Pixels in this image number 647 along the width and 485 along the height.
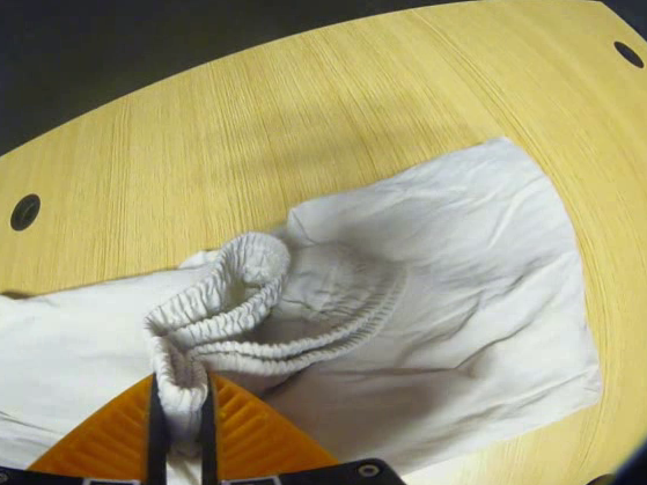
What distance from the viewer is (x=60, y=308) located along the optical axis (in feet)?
0.840

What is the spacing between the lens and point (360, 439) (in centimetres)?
18.7

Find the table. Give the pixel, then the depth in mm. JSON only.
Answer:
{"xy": [242, 118], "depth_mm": 337}

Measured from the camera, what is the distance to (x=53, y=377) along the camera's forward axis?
0.234 metres

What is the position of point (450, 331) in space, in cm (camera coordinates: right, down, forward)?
(8.2, 6.0, 21.4)

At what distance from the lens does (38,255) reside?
1.003 ft

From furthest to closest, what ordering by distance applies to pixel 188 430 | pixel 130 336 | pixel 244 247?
pixel 130 336, pixel 244 247, pixel 188 430

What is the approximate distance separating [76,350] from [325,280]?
0.213 m

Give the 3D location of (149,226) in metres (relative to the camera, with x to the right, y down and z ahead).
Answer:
(-0.153, -0.016, 0.303)

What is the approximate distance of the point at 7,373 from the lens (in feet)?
0.768

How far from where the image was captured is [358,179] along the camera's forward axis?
0.959 ft

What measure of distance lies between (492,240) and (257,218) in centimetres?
18.0

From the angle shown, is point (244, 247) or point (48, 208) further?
point (48, 208)

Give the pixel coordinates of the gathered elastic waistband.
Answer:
[242,303]

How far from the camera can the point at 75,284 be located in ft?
0.940

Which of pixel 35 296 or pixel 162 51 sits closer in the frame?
pixel 35 296

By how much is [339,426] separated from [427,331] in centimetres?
7.8

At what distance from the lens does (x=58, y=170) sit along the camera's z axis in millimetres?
348

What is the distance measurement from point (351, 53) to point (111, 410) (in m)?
0.403
